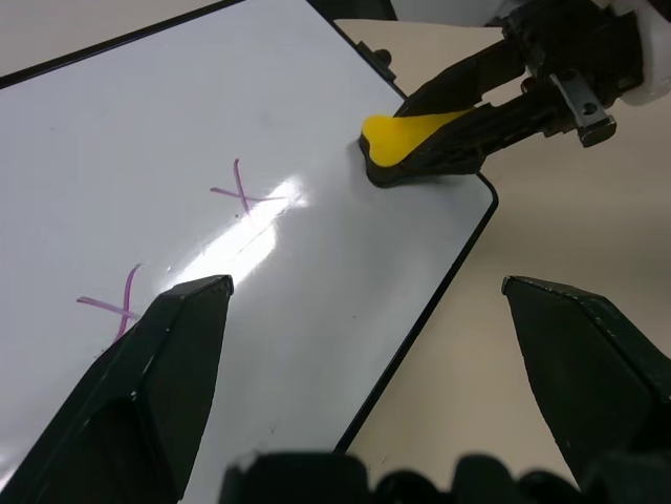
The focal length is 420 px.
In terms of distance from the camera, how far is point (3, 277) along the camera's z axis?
0.461 ft

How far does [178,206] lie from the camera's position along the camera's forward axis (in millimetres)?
177

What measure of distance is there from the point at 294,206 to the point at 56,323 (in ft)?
0.357

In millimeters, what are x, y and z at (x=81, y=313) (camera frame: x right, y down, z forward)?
(-91, 21, 146)

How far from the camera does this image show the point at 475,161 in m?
0.213

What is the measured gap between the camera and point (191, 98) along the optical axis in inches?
7.92

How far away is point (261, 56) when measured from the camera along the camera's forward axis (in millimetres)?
232

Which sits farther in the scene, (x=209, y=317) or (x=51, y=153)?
(x=51, y=153)

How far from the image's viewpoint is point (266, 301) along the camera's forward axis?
0.178m

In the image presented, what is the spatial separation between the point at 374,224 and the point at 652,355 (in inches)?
6.37

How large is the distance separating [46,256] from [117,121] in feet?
0.223

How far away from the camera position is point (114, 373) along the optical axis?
0.202 feet

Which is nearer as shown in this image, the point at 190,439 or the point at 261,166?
the point at 190,439

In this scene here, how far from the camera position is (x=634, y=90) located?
0.179 m

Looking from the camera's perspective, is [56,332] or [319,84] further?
[319,84]

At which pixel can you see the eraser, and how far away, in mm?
(398, 138), 220 mm

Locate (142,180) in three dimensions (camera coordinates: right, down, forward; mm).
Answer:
(-82, -32, 175)

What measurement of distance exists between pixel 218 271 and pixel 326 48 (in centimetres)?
16.7
